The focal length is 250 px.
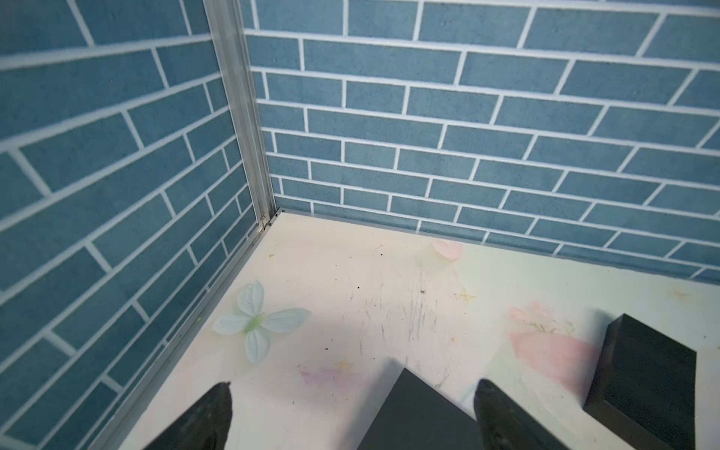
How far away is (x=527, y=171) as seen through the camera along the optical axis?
1.290 feet

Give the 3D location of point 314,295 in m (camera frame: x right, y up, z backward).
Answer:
(-0.050, -0.067, -0.359)

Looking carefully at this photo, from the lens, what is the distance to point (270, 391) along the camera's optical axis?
26.8cm

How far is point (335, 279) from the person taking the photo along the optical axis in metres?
0.38

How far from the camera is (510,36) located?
0.30m

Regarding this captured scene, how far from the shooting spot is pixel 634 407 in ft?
0.81

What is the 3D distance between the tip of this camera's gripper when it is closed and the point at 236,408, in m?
0.22

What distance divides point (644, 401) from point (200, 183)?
57.9 centimetres

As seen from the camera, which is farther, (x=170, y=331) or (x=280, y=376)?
(x=170, y=331)

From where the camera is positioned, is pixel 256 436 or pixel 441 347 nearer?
pixel 256 436

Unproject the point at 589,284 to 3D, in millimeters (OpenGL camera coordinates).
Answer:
(382, -58, -401)

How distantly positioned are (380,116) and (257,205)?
0.942 ft

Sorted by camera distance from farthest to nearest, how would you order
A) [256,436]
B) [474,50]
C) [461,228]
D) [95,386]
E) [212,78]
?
1. [461,228]
2. [212,78]
3. [474,50]
4. [95,386]
5. [256,436]

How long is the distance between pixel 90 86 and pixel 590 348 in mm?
603

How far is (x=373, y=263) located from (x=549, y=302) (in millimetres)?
264

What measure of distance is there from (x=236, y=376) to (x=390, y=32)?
0.43 m

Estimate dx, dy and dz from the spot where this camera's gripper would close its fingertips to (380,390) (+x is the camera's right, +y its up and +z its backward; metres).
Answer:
(0.034, -0.096, -0.179)

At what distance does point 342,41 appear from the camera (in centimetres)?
34.0

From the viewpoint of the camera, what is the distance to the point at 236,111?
39.8 cm

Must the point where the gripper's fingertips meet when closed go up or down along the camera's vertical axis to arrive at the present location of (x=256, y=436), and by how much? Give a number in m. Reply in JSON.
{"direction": "down", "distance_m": 0.118}

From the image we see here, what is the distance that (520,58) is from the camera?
1.024 feet

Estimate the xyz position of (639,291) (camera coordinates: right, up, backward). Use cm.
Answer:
(45.8, -6.5, -39.7)

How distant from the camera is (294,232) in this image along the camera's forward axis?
0.47 m

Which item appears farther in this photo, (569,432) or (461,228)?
(461,228)

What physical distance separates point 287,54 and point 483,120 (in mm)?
298

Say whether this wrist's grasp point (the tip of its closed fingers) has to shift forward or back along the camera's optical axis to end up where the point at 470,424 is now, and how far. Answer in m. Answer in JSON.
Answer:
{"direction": "forward", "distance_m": 0.139}

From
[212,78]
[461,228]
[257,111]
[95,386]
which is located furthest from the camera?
[461,228]
